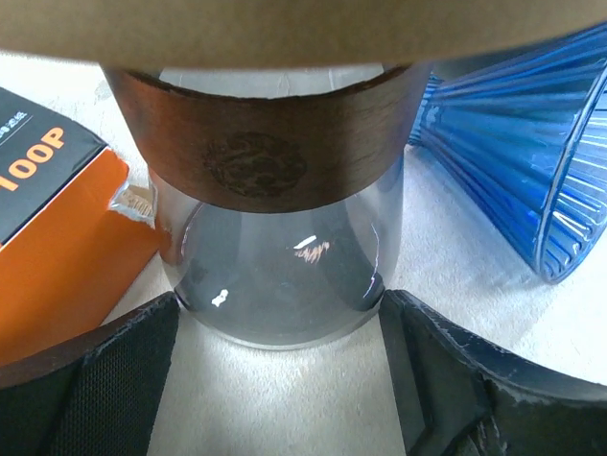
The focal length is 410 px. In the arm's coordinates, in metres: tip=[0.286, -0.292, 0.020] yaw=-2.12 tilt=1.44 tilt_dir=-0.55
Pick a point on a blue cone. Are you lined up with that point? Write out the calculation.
Blue cone: pixel (534, 129)
Where the gripper would land if it went straight down: (286, 296)
Gap right in the image ~ 0.078 m
Gap up in the image ~ 0.034 m
Image right, in the arm's axes = (cos(yaw), sin(yaw)) = (cos(-2.12), sin(-2.12)) = (-0.522, -0.853)
Image up, in the arm's axes = (-sin(yaw), cos(yaw)) = (0.853, -0.522)
Move = gap right * image right + gap up * image up = 0.078 * (-0.522, -0.853) + 0.034 * (0.853, -0.522) = (-0.012, -0.084) m
Goal = tip + move = (0.286, -0.292) + (-0.012, -0.084) = (0.274, -0.376) m
Length of the move = sqrt((-0.012)**2 + (-0.084)**2) = 0.085 m
Lined up (within 0.02 m)? 0.085 >= 0.02, so no
